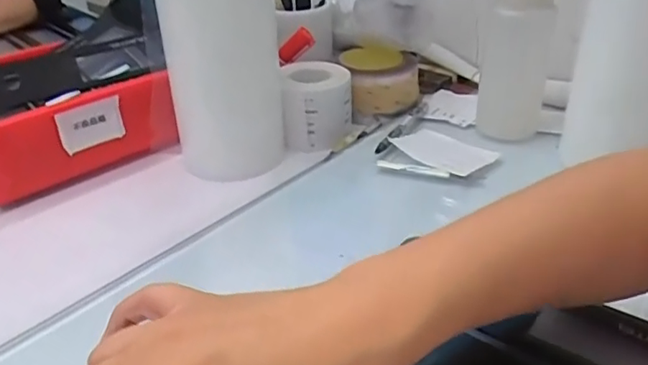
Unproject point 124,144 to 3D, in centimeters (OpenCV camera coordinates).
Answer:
(-21.7, -4.2, 60.3)

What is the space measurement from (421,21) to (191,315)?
1.801ft

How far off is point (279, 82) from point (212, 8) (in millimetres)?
112

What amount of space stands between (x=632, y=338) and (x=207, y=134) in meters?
0.45

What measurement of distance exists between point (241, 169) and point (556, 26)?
1.236ft

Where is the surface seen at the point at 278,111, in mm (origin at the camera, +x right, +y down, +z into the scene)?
(-52, -80, 626)

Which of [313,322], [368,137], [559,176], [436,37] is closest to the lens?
[313,322]

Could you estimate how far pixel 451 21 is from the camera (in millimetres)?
690

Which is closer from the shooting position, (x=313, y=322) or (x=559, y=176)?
(x=313, y=322)

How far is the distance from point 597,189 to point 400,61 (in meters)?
0.46

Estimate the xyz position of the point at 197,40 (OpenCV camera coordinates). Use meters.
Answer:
(-0.126, -0.141, 0.552)

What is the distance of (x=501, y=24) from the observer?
0.57 meters

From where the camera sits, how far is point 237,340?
0.699 ft

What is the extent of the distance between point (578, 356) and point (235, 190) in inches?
14.69

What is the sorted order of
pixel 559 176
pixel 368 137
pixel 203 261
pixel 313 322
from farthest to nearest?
pixel 368 137, pixel 203 261, pixel 559 176, pixel 313 322

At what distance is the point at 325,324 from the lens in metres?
0.22

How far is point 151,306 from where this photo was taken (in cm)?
26.1

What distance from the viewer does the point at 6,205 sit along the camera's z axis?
54.8cm

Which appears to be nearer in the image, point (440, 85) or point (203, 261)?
point (203, 261)

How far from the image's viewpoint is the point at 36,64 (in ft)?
2.00

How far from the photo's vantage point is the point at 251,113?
0.61 meters

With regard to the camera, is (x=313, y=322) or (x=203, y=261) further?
(x=203, y=261)

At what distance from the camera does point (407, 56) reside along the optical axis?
71.0 cm
